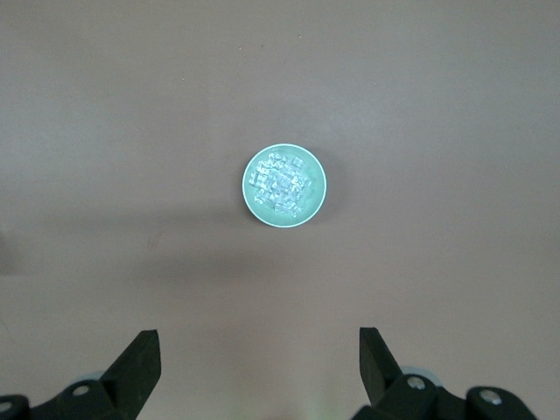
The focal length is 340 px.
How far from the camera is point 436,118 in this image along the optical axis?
57.3 centimetres

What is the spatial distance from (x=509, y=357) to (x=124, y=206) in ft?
2.543

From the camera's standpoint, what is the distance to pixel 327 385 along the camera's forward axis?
2.153ft

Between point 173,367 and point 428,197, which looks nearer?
point 428,197

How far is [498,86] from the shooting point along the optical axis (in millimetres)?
563

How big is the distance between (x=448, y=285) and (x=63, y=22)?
0.809 metres

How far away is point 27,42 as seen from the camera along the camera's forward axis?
22.14 inches

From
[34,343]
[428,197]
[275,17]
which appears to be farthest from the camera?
[34,343]

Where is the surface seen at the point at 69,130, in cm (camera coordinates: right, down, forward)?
(-37.0, -14.0, 58.5)

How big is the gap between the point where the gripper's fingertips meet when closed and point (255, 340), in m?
0.516

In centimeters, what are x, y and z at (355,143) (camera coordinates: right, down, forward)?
(12.6, -11.7, 58.2)

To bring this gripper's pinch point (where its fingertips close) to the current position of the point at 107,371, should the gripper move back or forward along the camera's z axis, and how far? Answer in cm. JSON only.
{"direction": "back", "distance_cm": 4.8}

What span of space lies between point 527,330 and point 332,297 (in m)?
0.376

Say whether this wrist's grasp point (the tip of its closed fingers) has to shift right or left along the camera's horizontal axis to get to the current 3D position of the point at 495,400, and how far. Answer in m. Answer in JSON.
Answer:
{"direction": "right", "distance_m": 0.070}

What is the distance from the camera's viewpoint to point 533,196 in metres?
0.592

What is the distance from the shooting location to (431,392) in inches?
3.91

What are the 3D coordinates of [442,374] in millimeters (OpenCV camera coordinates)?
(310, 317, 650)

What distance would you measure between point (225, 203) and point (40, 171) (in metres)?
0.334

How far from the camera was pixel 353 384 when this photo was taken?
2.150 ft

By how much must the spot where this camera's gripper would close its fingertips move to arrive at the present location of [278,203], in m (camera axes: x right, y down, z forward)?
(0.005, -0.073, 0.411)

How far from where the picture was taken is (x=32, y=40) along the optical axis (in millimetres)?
562

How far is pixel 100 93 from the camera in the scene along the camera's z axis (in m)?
0.574

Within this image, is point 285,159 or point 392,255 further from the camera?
point 392,255

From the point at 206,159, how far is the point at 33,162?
1.015 ft

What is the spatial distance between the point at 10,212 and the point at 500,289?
2.980ft

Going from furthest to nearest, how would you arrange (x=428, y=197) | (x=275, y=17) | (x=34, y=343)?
(x=34, y=343) → (x=428, y=197) → (x=275, y=17)

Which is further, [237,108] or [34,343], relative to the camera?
[34,343]
